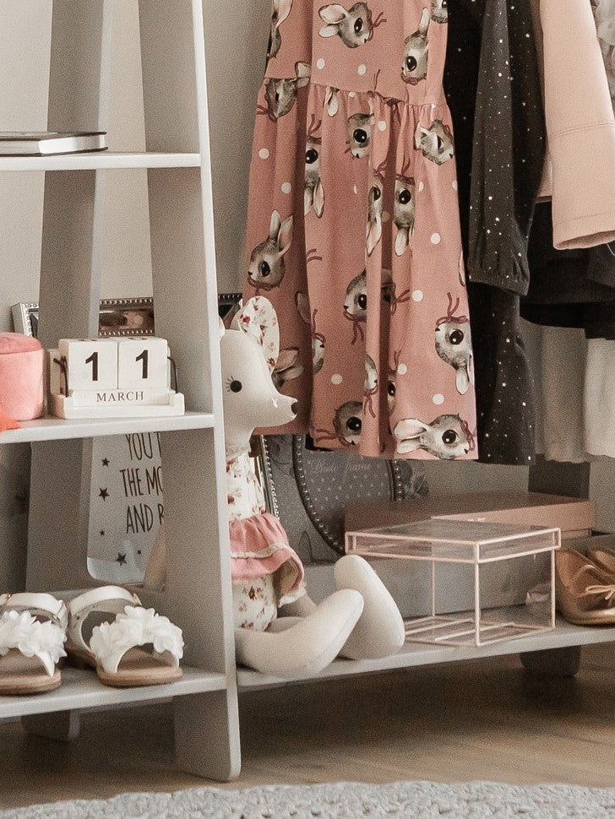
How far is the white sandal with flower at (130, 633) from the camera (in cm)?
298.4
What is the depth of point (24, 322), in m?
3.305
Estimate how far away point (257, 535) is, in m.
3.117
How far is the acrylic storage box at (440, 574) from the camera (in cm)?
323.4
